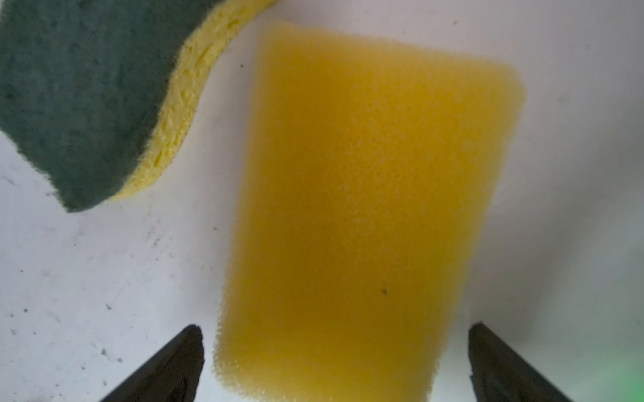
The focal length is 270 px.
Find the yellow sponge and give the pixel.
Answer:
(348, 205)

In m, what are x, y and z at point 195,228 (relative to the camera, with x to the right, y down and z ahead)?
(-0.054, 0.011, 0.120)

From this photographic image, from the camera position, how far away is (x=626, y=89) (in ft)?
0.236

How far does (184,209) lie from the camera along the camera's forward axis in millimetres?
119

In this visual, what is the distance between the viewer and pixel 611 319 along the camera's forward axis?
86 mm

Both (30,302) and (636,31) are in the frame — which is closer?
(636,31)

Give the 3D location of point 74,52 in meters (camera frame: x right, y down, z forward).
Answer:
(-0.081, -0.046, 0.090)

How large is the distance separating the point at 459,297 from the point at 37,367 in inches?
8.81

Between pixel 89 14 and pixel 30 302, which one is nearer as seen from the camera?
pixel 89 14

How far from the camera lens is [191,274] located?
125 mm

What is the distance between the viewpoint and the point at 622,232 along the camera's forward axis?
0.080 metres

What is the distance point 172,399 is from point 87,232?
92 mm

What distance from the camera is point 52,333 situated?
0.508 feet

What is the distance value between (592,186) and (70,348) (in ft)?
0.793

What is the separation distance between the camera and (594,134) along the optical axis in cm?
7.6

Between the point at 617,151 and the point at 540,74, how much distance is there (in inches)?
1.26

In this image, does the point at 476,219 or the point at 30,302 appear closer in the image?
the point at 476,219

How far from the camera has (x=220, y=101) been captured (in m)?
0.104
